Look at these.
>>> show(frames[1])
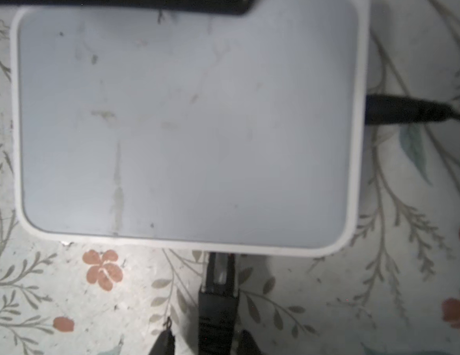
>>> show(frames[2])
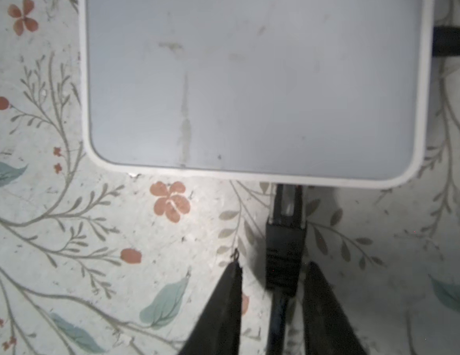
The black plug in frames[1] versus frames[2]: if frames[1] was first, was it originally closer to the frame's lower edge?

yes

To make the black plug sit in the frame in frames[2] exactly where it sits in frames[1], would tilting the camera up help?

yes

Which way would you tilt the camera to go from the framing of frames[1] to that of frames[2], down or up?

down

